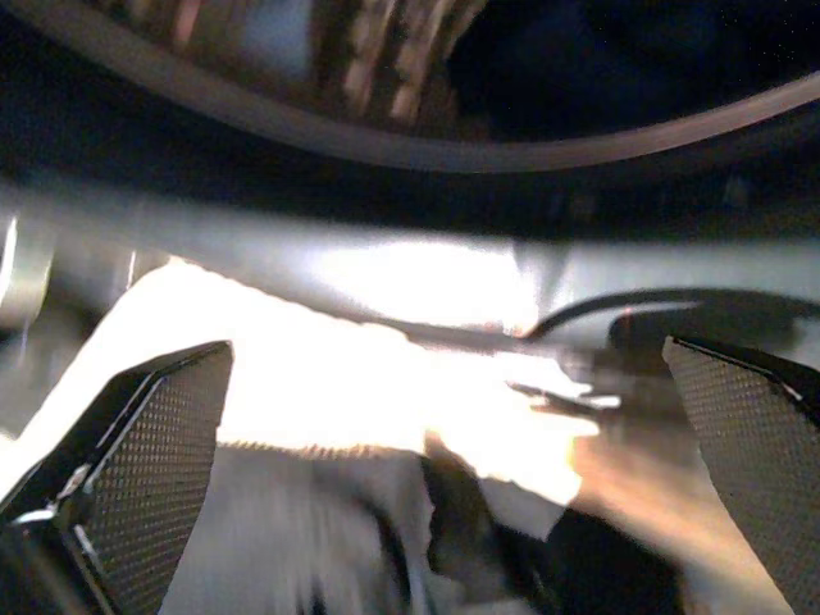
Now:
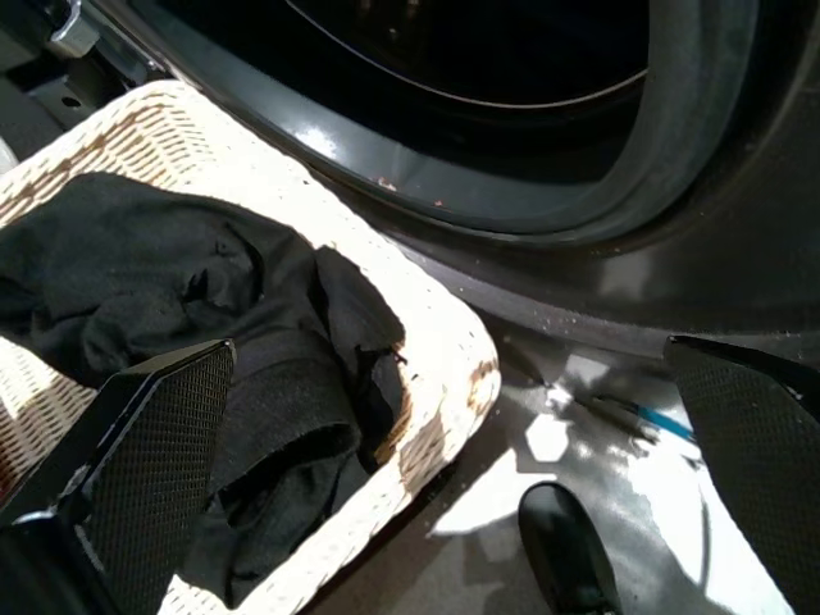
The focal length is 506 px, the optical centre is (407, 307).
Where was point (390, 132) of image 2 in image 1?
[507, 236]
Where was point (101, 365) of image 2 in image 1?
out of view
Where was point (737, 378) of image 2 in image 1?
on the gripper
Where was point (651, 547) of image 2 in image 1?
out of view
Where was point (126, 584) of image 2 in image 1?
on the gripper
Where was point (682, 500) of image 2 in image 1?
out of view
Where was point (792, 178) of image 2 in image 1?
out of view
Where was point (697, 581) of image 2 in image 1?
out of view
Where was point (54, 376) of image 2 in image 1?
out of view
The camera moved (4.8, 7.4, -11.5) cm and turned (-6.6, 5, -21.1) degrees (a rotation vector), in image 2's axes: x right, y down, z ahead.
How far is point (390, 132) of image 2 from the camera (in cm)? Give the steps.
Match in image 1: (507, 236)
Lens distortion: small
Corrected for the turn = (507, 236) rotated by (6.6, -5, 21.1) degrees = (494, 212)
Parallax in x = 494 − 390 = 104 px
Pixels from centre = 494 − 407 = 87 px
Depth = (focal length × move right − pixels from centre × move ahead) ÷ parallax = (506 × 4.8 − 87 × (-11.5)) ÷ 104 = (2428.8 − (-1000.5)) ÷ 104 = 3429.3 ÷ 104 = 33.0 cm
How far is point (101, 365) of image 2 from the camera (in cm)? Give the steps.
Match in image 1: out of view, so can't triangulate
Estimated depth ≈ 25.0 cm
